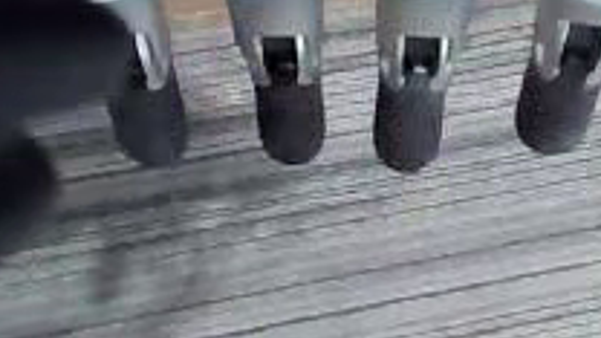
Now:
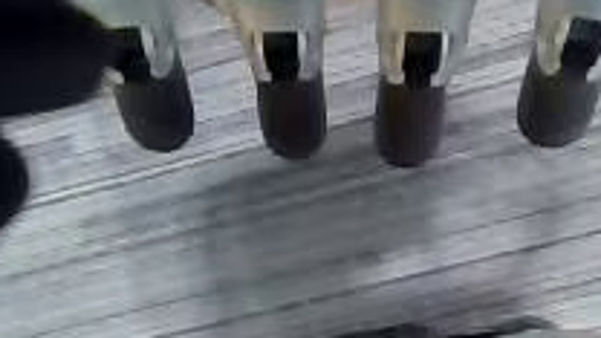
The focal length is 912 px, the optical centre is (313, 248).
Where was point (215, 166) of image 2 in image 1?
out of view
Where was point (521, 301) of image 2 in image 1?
out of view
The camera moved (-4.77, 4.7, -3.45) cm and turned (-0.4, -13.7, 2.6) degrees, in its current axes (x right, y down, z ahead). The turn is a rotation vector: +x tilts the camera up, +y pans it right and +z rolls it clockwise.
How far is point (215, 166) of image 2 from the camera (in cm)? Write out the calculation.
Same point in image 1: out of view, so can't triangulate
Depth ≈ 61.9 cm
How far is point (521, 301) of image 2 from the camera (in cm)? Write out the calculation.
Same point in image 1: out of view, so can't triangulate
Depth ≈ 58.0 cm
